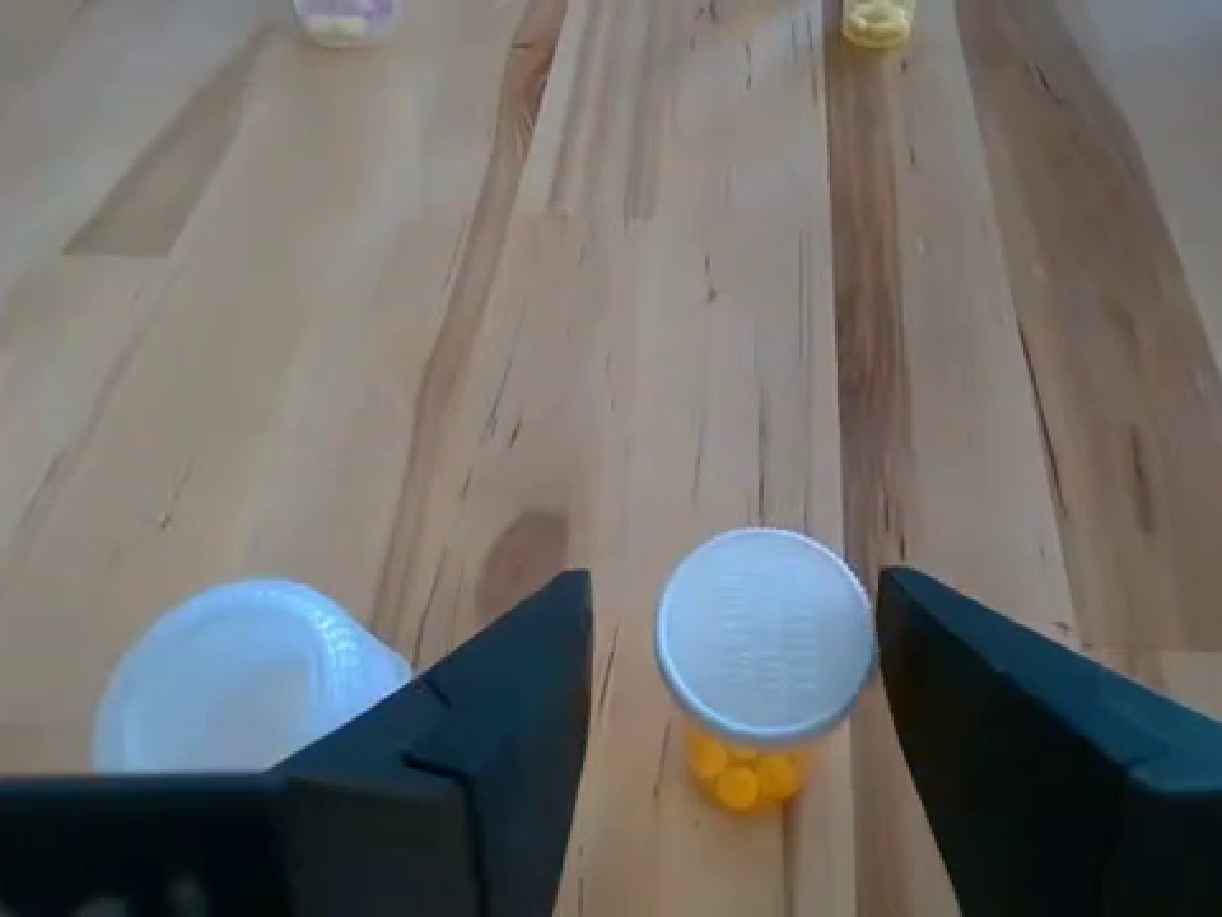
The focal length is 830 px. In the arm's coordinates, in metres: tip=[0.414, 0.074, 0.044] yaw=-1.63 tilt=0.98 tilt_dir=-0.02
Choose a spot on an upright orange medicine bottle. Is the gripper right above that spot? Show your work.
Upright orange medicine bottle: at (762, 648)
Going straight down, the gripper lands at: (751, 600)
Gap right in the picture ≈ 0.001 m
Gap up in the picture ≈ -0.011 m
Picture right, in the arm's axes = (cos(yaw), sin(yaw)) = (cos(-1.63), sin(-1.63)) = (-0.059, -0.998)
Picture up, in the arm's axes = (-sin(yaw), cos(yaw)) = (0.998, -0.059)
Move = gap right × picture right + gap up × picture up = 0.001 × (-0.059, -0.998) + (-0.011) × (0.998, -0.059) = (-0.011, 0.000) m
New position = tip + move = (0.414, 0.074) + (-0.011, 0.000) = (0.403, 0.074) m
Distance to move = √((-0.011)² + 0.000²) = 0.011 m
Lined up (within 0.02 m)? 0.011 < 0.02, so yes
